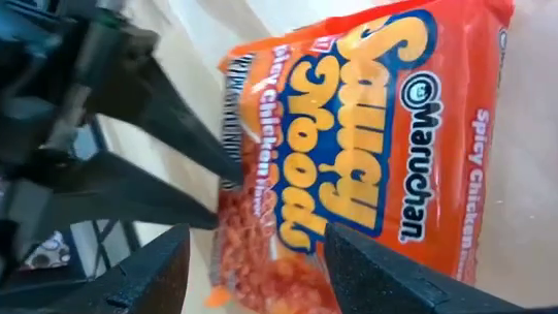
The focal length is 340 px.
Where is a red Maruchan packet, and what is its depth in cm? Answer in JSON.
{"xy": [360, 97], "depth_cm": 11.3}
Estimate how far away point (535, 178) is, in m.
0.110
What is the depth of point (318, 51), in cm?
12.6
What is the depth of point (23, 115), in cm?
12.3
